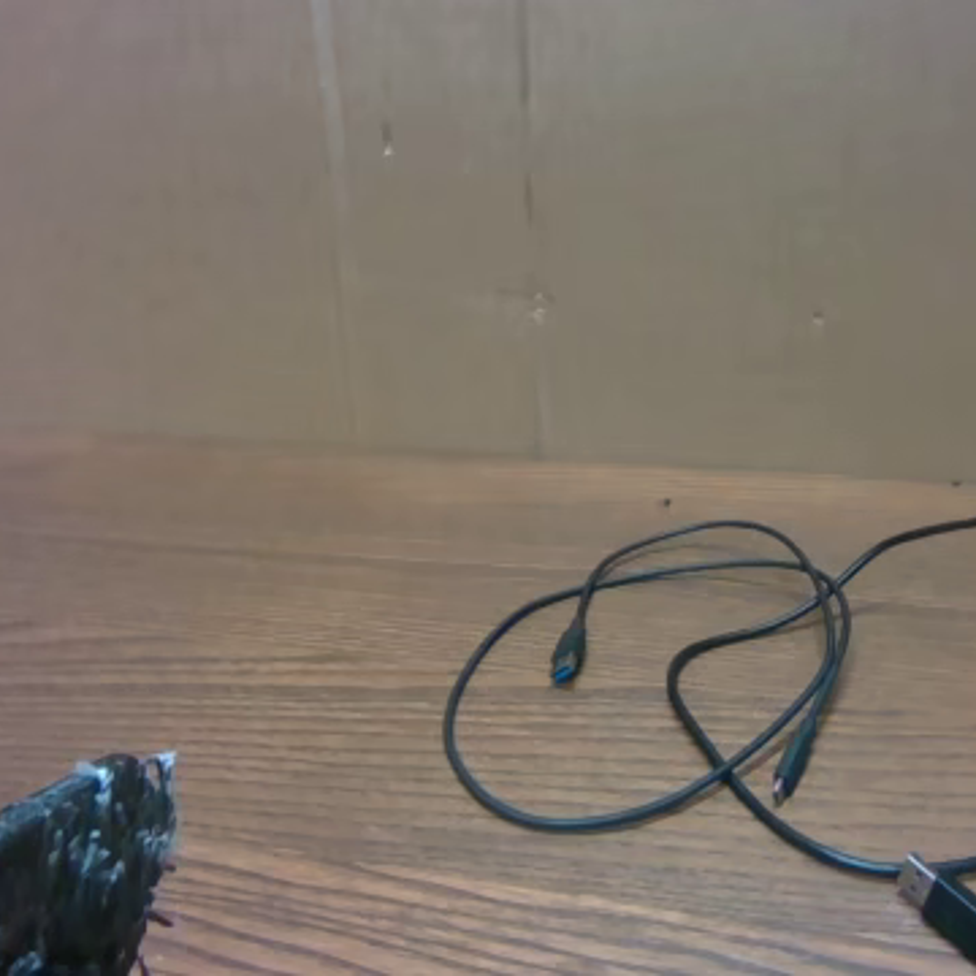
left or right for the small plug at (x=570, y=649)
It's left for the small plug at (x=570, y=649).

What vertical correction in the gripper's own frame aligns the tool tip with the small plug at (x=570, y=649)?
The gripper should go 17.9 cm down.

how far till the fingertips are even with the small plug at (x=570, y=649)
28.4 cm more.

